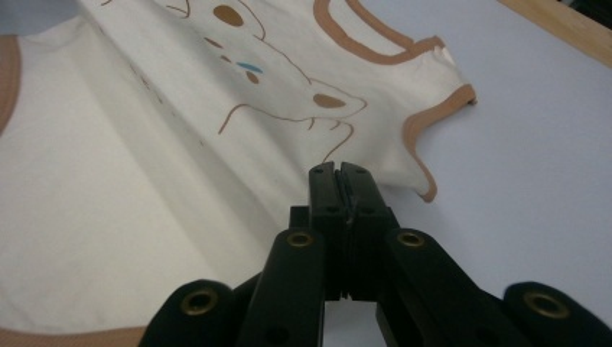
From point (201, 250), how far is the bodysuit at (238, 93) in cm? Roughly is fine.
9 cm.

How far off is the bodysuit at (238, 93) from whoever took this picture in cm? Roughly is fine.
17 cm.

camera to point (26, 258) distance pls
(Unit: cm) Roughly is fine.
16 cm.

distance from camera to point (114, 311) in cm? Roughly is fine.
16 cm.

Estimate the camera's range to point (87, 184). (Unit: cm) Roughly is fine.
19 cm.

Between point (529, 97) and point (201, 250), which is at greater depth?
Point (529, 97).

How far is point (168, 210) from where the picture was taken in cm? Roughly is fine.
18 cm.

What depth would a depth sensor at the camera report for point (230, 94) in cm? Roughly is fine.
16 cm.

